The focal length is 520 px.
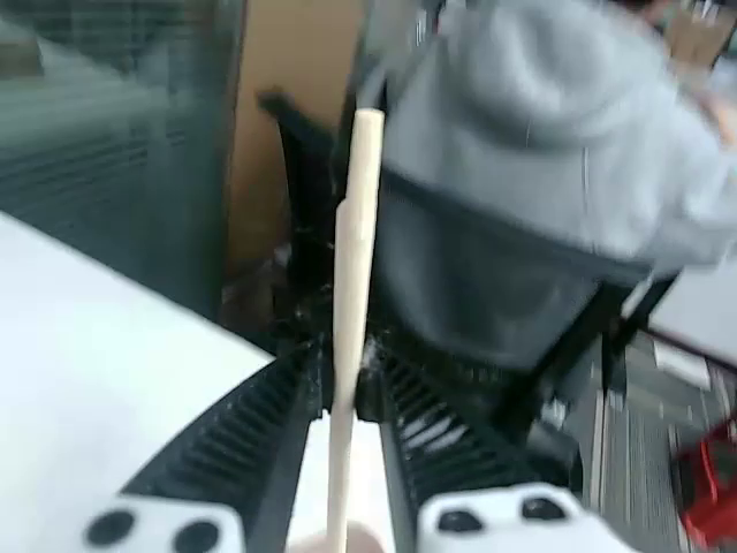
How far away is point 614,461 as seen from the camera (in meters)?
1.382

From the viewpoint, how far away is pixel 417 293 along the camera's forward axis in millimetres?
624

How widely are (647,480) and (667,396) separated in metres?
0.365

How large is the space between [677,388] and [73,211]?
1.740m

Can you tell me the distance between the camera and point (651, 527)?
1251mm

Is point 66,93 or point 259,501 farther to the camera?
point 66,93

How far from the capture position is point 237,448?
0.091 metres

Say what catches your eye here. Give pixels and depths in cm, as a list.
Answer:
- desk (81, 300): 51.7 cm

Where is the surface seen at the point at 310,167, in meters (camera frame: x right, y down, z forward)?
(-0.063, -0.123, 0.635)

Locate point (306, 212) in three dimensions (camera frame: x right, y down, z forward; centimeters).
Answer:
(-7.3, -7.5, 69.2)

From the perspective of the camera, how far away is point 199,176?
1.036 meters

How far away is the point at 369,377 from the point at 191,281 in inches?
43.37

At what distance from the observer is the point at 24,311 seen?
0.493 meters

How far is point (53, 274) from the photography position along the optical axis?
1.768 feet

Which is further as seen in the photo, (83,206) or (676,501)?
(676,501)

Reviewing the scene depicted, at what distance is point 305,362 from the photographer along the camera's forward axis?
11.9 cm

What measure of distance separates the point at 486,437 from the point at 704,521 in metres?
1.497

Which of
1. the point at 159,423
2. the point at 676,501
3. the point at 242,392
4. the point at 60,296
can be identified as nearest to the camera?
the point at 242,392
